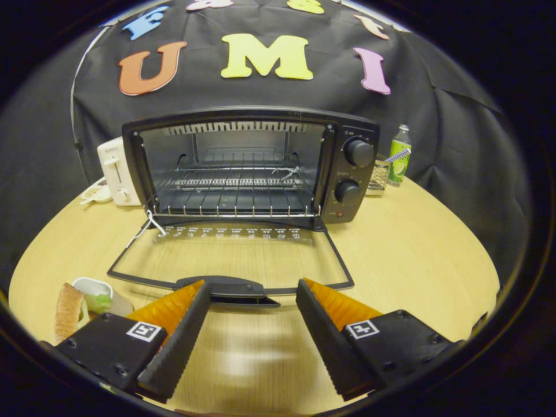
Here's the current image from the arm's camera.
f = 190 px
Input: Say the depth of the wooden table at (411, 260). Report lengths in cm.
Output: 22.4 centimetres
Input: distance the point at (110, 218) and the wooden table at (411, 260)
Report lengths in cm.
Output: 52.6 centimetres
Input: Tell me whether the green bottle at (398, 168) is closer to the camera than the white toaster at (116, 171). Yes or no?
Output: no
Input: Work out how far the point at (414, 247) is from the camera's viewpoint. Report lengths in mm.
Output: 249 millimetres
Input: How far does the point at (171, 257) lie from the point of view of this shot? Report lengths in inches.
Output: 7.9 inches
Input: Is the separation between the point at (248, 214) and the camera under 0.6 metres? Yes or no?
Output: yes
